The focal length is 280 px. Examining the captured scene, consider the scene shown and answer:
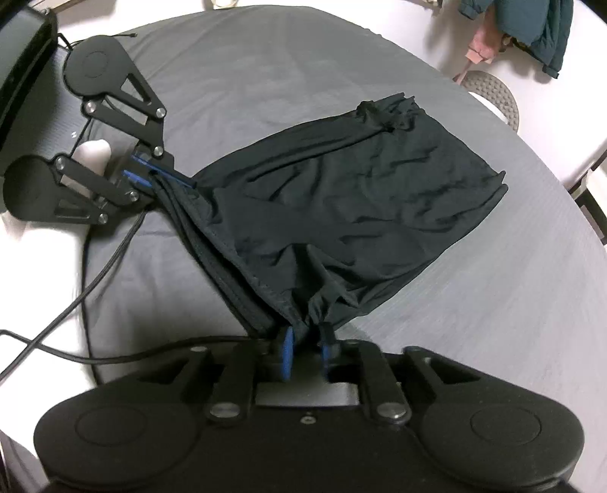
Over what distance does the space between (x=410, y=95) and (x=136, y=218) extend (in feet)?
1.391

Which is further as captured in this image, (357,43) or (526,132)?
(526,132)

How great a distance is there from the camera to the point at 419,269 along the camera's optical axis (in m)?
0.225

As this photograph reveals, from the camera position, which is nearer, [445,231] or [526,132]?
[445,231]

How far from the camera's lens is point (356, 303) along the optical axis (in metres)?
0.191

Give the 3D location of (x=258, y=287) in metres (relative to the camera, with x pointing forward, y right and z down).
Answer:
(0.174, -0.032, 0.015)

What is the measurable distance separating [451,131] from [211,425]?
445 mm

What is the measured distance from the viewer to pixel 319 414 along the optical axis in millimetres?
56

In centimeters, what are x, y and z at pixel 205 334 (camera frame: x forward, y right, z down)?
(17.2, -6.8, 4.6)

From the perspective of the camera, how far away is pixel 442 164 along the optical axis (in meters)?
0.298

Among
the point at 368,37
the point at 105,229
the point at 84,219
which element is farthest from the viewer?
the point at 368,37

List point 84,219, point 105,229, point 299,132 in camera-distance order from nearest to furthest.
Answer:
point 84,219 → point 105,229 → point 299,132

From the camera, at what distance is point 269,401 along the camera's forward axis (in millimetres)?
162

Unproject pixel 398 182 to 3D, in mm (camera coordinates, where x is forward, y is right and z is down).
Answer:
(266, 88, -81)

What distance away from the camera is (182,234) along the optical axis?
0.202 meters

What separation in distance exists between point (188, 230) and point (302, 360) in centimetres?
12.6

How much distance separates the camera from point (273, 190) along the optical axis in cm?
24.1

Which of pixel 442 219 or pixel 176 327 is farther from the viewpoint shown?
pixel 442 219

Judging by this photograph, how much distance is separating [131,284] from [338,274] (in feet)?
0.506

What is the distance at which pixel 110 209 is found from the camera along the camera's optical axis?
167 millimetres

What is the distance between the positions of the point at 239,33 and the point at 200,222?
47.3 cm

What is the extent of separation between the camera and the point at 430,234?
9.44 inches

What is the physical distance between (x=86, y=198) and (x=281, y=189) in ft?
0.526
